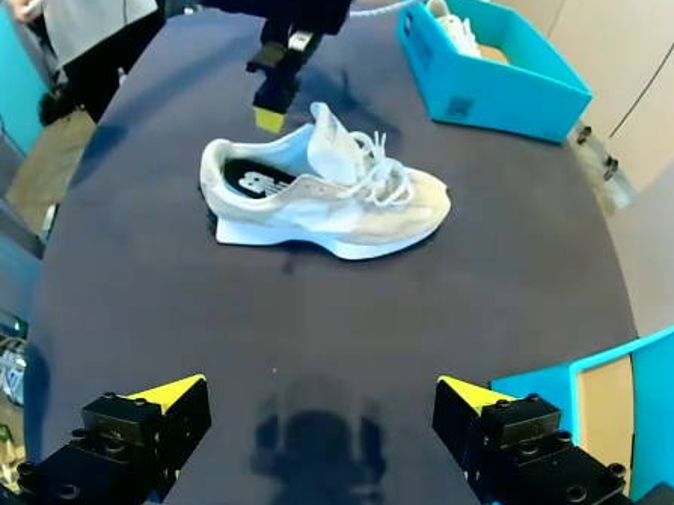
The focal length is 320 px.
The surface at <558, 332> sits 346 mm from the camera.
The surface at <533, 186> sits 447 mm from the camera.
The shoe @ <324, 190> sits 294 mm from the camera.
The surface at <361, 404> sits 305 mm from the camera.
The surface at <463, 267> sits 378 mm from the camera.
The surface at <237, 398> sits 299 mm from the camera.
